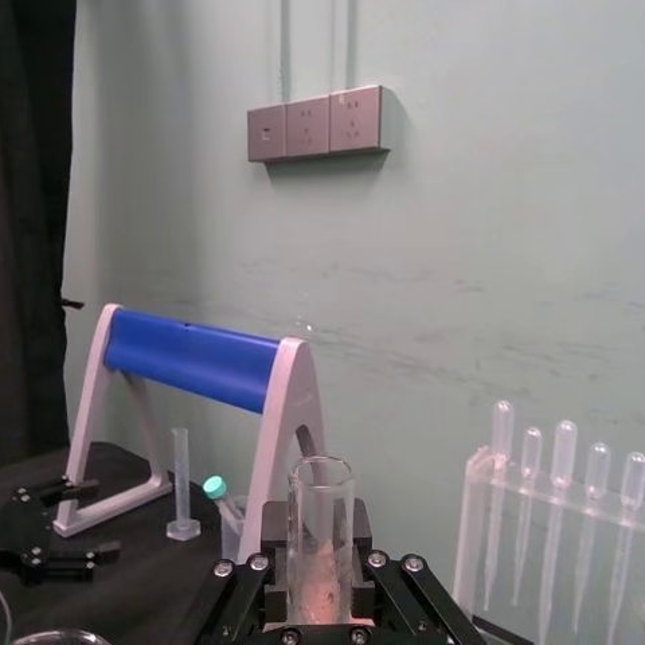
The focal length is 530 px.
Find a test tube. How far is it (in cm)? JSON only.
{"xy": [183, 530], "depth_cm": 64.5}
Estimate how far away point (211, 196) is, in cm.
104.1
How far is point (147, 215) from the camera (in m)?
1.18
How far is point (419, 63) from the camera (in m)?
0.74
